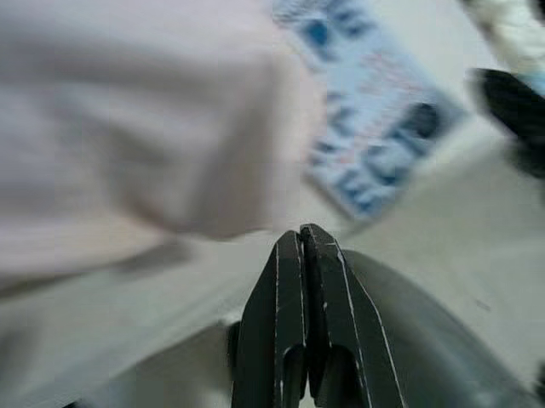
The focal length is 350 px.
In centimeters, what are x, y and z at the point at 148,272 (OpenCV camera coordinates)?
(-7.2, 3.9, 20.0)

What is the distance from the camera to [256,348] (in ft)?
0.221

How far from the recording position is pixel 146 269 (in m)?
0.199

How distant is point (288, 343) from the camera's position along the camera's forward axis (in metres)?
0.065

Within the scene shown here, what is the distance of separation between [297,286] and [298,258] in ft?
0.034

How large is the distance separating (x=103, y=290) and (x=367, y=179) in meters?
0.221

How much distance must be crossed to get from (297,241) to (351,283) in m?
0.022

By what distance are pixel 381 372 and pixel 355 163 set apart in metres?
0.253

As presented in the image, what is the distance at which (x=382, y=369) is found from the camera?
0.063 metres

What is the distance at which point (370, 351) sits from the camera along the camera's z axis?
65 mm

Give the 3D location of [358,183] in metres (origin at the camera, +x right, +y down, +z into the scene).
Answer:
(0.073, -0.019, 0.302)

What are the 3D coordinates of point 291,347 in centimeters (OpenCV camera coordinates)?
(0.3, 2.7, 6.5)

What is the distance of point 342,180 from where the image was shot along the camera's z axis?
0.295m

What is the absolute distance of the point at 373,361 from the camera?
2.49 inches

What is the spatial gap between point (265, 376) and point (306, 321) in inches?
0.57

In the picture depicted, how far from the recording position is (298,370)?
0.220 feet

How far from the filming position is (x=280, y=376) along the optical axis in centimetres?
6.2
